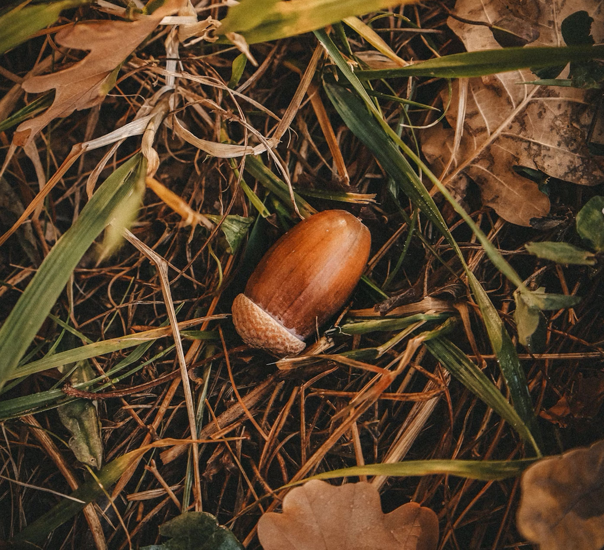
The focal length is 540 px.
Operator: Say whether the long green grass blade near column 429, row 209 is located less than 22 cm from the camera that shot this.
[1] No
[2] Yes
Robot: [2]
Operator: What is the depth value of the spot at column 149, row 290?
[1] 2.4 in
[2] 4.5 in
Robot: [2]
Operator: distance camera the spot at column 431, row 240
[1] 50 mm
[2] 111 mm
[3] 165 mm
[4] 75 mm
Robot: [2]
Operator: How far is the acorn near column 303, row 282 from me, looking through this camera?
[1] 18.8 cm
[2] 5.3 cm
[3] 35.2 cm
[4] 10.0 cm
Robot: [4]
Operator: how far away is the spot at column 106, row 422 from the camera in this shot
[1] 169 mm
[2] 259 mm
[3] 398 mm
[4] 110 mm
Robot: [4]
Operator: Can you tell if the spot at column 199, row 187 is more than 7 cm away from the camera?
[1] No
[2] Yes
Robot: [2]
